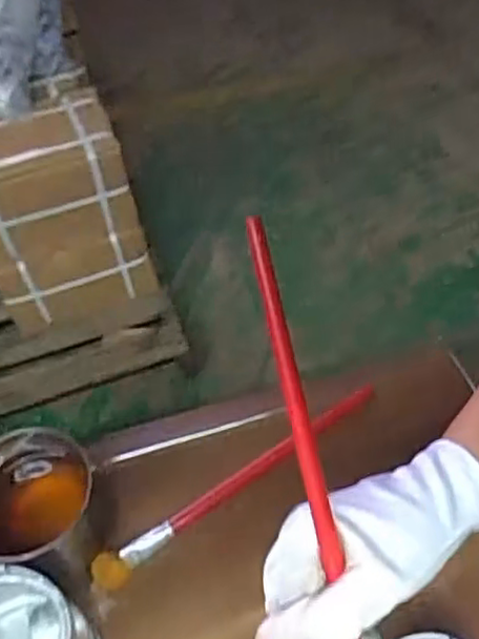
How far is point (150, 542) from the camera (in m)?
0.575
